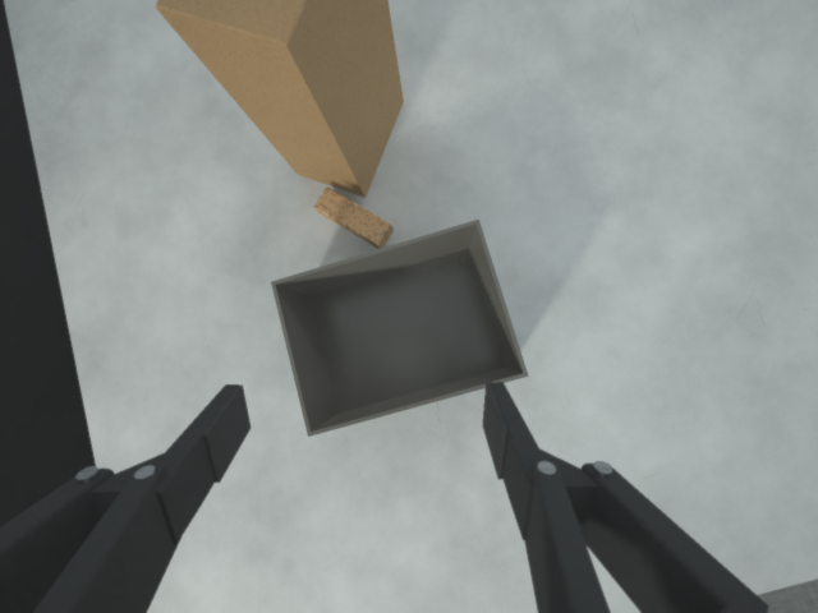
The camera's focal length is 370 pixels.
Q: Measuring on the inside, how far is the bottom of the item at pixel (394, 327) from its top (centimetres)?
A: 5.6
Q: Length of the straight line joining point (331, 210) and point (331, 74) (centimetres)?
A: 10.3
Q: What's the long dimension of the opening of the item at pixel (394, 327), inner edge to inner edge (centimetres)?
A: 12.4
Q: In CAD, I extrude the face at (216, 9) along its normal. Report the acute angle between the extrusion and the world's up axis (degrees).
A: 0
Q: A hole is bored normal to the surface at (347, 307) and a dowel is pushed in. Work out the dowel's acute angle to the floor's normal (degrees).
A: 0
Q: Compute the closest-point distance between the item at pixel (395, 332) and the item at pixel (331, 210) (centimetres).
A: 1.6
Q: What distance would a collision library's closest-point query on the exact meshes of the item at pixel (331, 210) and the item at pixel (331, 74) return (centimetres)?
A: 0.6
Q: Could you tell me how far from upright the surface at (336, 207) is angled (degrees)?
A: 90
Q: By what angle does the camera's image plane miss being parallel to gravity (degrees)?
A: 83
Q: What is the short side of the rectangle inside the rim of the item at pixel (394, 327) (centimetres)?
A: 8.8
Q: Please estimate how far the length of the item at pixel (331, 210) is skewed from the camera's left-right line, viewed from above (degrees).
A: 32
